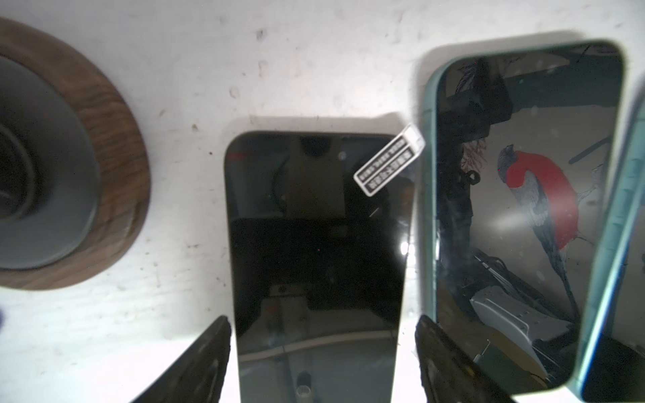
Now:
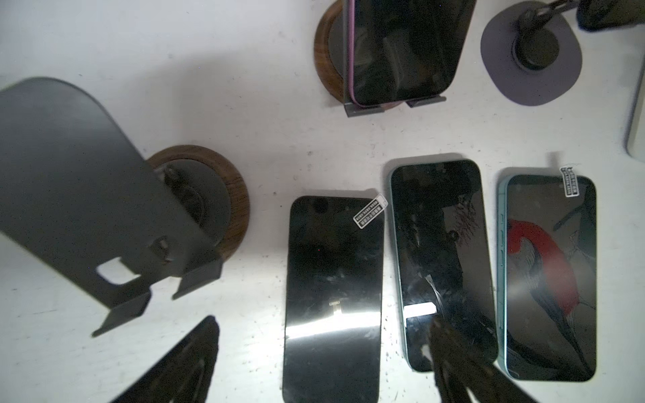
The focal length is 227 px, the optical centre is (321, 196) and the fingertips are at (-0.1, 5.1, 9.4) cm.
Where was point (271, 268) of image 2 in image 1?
[207, 264]
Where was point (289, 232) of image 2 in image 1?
[227, 205]
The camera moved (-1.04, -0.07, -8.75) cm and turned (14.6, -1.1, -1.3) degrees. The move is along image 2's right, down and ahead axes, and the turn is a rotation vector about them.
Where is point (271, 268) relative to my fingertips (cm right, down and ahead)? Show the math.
Match in image 1: (207, 264)
Lens distortion: small
With the camera's turn undone = (207, 264) rotated by (-14.6, 1.1, 1.3) degrees = (197, 330)
Shift in x = 197 - 271 = -74 px
Pixels from centre = 197 - 321 = -124 px
Depth = (focal length * move right - pixels from centre * move ahead) / shift = (227 * (-1.04) - (-124) * (-8.75)) / (-74) = (-236.08 - 1085) / (-74) = -1321.08 / (-74) = 17.9 cm
Right of the camera ~ -3.9 cm
Down from the camera ~ 5.3 cm
From the fingertips = (right, down, depth) - fingertips = (-3.9, 5.3, 17.9) - (-0.1, 5.1, 9.4) = (-3.8, 0.2, 8.5) cm
Between the fingers? no
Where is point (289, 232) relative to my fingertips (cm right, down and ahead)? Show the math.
Match in image 1: (227, 205)
Lens distortion: small
With the camera's turn undone = (227, 205) rotated by (-14.6, 1.1, 1.3) degrees = (227, 262)
Shift in x = 227 - 289 = -62 px
Pixels from centre = 227 - 321 = -94 px
Depth = (focal length * move right - pixels from centre * move ahead) / shift = (227 * (-1.04) - (-94) * (-8.75)) / (-62) = (-236.08 - 822.5) / (-62) = -1058.58 / (-62) = 17.1 cm
Right of the camera ~ -2.4 cm
Down from the camera ~ 2.5 cm
From the fingertips = (right, down, depth) - fingertips = (-2.4, 2.5, 17.1) - (-0.1, 5.1, 9.4) = (-2.3, -2.6, 7.7) cm
Between the fingers? no
